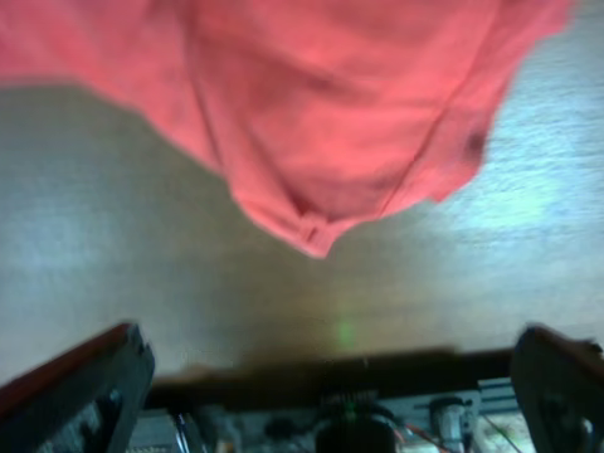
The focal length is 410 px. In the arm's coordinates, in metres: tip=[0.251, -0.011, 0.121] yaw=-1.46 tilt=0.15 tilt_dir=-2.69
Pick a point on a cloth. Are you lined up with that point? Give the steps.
Cloth: pixel (326, 98)
Going straight down, the gripper lands at: (318, 163)
Offset right in the image ~ 0.004 m
Offset up in the image ~ 0.032 m
Image right, in the arm's axes = (cos(yaw), sin(yaw)) = (cos(-1.46), sin(-1.46)) = (0.111, -0.994)
Image up, in the arm's axes = (-sin(yaw), cos(yaw)) = (0.994, 0.111)
Move = offset right * image right + offset up * image up = 0.004 * (0.111, -0.994) + 0.032 * (0.994, 0.111) = (0.032, 0.000) m
Target = tip + move = (0.251, -0.011) + (0.032, 0.000) = (0.283, -0.011) m
Distance to move = sqrt(0.032**2 + 0.000**2) = 0.032 m
Lined up (within 0.02 m)? 0.032 >= 0.02, so no
